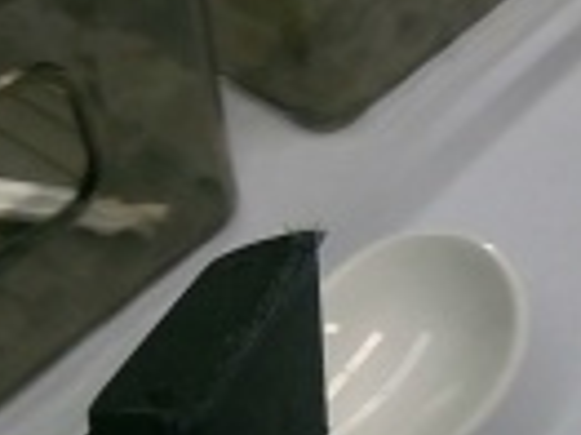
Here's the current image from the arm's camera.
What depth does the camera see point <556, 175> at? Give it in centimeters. roughly 22.5 centimeters
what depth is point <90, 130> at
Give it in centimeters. roughly 18.0 centimeters
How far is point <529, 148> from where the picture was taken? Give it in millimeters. roughly 232 millimeters
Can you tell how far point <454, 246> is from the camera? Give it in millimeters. roughly 184 millimeters
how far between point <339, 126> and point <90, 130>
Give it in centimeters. roughly 7.7 centimeters
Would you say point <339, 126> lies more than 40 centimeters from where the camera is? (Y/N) N
